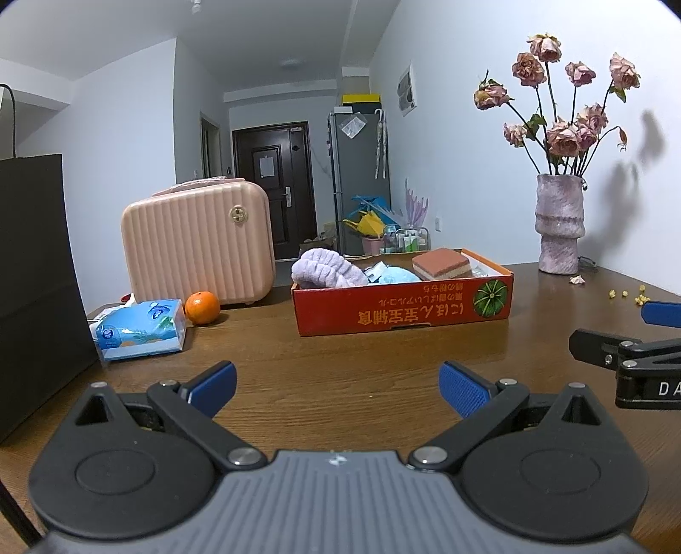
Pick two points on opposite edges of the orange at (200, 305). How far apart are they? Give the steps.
Actual span ≈ 6.0 cm
Edges: (198, 291), (205, 325)
Span in pixels = sqrt((205 - 198)^2 + (325 - 291)^2) = 35 px
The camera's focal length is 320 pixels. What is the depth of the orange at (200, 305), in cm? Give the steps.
Distance from the camera = focal length * actual span / span in pixels = 320 * 6.0 / 35 = 54.9 cm
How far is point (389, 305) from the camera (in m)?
0.442
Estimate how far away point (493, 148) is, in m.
1.216
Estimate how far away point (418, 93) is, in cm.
195.2
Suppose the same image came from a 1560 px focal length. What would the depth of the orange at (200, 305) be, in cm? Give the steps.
Distance from the camera = focal length * actual span / span in pixels = 1560 * 6.0 / 35 = 267.4 cm
